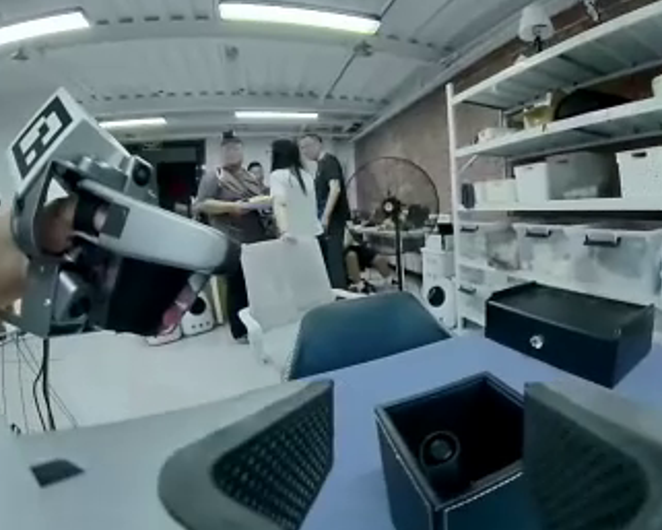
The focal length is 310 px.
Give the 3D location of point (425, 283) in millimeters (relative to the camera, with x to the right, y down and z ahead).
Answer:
(888, 191, 2887)

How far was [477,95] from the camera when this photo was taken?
1.783 meters

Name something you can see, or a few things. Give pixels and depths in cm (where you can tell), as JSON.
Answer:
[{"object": "pen", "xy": [442, 452]}, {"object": "back wall", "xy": [434, 147], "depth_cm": 342.0}]

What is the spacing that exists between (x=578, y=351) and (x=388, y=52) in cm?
329.1

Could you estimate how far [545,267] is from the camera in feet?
4.585

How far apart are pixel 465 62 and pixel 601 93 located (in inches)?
79.91

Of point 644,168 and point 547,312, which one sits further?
point 644,168

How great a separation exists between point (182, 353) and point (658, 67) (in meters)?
4.141

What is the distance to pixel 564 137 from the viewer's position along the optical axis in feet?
4.314

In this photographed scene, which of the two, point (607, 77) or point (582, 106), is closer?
point (582, 106)

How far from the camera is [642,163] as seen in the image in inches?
31.71

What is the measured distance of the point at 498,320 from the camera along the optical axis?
17.99 inches

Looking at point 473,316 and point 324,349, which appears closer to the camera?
point 324,349

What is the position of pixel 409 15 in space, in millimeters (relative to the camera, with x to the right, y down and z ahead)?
(575, -2264, 2249)

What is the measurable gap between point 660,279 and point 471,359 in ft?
3.859

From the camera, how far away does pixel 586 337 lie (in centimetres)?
29.6

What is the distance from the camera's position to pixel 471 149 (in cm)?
191.8

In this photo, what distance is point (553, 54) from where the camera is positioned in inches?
42.72
